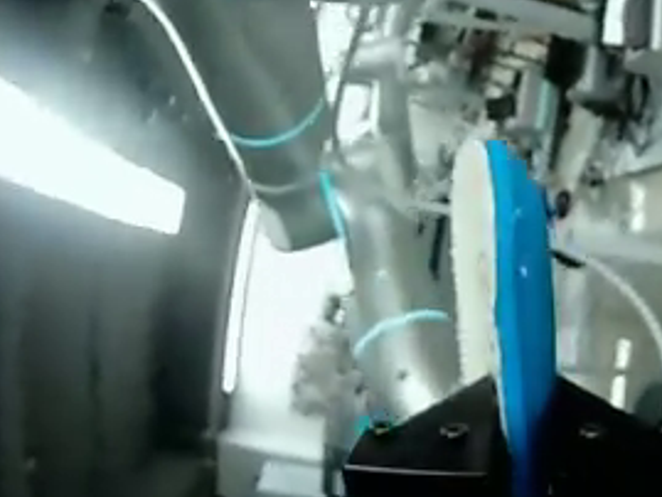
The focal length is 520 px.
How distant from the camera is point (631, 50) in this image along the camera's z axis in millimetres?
1454

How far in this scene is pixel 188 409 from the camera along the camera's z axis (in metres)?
5.27

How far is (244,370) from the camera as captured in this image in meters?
5.22

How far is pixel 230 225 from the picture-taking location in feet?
18.06

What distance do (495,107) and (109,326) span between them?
10.801 feet

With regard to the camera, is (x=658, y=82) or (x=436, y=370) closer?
(x=436, y=370)

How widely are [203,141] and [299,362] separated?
7.512 feet

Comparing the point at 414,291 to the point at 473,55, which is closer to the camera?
the point at 414,291

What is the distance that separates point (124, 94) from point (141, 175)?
83.0 cm

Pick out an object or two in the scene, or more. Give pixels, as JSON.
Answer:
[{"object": "insole", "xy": [503, 303]}]

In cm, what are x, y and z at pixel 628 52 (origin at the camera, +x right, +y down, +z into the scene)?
(98.5, -67.6, 147.2)

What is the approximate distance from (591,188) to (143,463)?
434.9cm

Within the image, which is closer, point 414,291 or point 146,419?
point 414,291

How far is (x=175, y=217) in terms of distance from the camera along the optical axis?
3492 mm

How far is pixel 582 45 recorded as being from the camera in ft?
6.39

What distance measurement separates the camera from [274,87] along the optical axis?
349mm

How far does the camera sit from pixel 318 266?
5.12m

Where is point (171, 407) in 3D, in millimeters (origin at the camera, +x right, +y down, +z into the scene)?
(-1712, 1565, 4956)
